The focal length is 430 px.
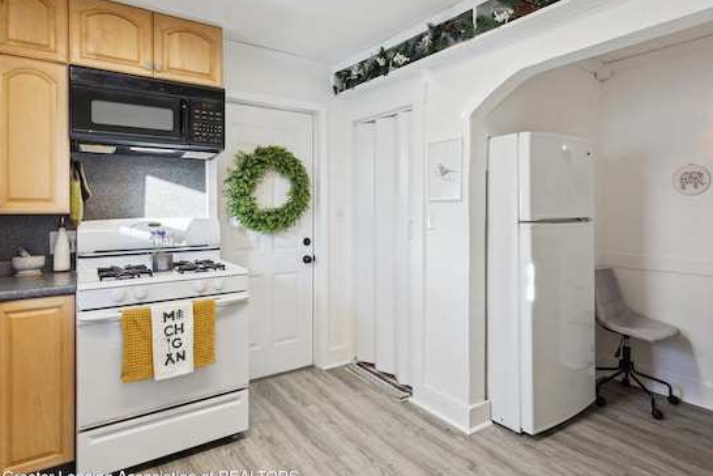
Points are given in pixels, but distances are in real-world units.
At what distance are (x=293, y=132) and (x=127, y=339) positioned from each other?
1.97 metres

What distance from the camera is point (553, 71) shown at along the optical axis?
2.99 meters

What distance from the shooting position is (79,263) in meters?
2.62

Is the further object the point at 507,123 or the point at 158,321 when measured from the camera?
the point at 507,123

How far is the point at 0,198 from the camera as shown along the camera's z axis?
2.26 metres

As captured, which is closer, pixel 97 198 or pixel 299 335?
pixel 97 198

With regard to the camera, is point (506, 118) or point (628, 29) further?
point (506, 118)

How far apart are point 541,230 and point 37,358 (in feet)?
8.69

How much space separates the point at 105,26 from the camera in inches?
95.2

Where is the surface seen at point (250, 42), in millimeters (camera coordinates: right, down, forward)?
(-764, -1411, 3092)

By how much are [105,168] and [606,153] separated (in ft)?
12.2

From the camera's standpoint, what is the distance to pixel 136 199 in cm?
286

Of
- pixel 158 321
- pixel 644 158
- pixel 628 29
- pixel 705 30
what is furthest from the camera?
pixel 644 158

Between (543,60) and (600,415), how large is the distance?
225 cm

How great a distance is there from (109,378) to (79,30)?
184 cm

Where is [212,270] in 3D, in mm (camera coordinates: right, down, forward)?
(-838, 184, 2562)

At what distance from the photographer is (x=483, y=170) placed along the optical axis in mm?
2609

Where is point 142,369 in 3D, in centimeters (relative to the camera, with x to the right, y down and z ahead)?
(-106, 65, 222)

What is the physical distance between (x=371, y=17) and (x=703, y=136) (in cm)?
241

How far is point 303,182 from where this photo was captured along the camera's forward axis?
346cm

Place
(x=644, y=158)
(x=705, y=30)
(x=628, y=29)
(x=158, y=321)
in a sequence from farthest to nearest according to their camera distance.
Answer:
(x=644, y=158) → (x=705, y=30) → (x=158, y=321) → (x=628, y=29)

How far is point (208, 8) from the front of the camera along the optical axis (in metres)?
2.55

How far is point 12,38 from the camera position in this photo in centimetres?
222
